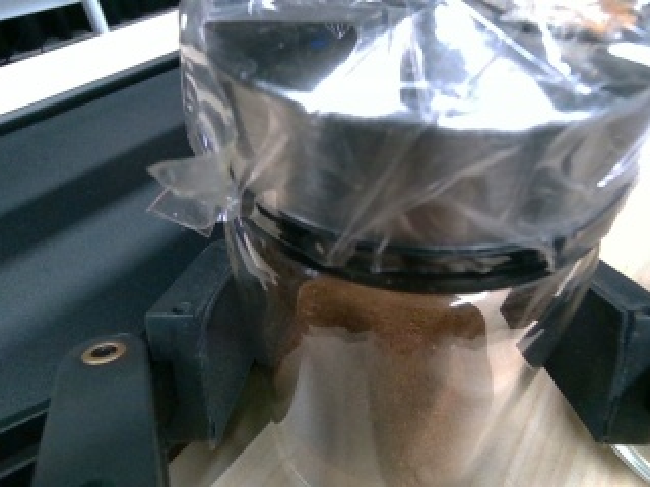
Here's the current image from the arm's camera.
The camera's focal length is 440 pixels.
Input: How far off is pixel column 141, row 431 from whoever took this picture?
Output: It's about 5.4 cm away.
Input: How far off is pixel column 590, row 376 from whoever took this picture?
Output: It's about 7.7 cm away.
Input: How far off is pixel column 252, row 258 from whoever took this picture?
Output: It's about 6.7 cm away.
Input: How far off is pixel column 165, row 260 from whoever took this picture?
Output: It's about 18.3 cm away.
